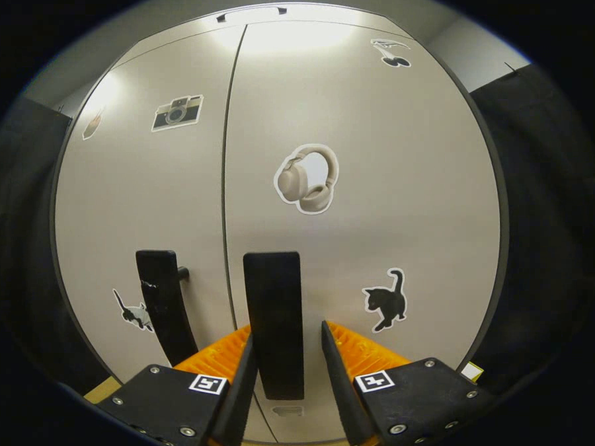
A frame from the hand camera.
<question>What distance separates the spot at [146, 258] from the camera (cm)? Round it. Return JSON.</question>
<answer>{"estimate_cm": 10}</answer>
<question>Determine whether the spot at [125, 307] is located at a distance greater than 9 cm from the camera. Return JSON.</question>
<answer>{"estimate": true}</answer>
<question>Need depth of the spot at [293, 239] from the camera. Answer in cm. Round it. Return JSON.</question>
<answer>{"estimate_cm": 14}</answer>
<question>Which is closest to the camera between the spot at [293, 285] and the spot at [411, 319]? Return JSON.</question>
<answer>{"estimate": "spot at [293, 285]"}</answer>
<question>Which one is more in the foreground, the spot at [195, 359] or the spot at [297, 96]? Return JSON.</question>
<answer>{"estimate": "spot at [195, 359]"}</answer>
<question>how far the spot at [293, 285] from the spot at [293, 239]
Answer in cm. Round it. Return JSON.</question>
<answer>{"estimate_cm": 4}</answer>
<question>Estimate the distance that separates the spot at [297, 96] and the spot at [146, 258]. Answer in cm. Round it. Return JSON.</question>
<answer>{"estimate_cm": 17}</answer>
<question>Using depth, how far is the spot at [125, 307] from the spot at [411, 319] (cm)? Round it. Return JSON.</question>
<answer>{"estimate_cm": 26}</answer>
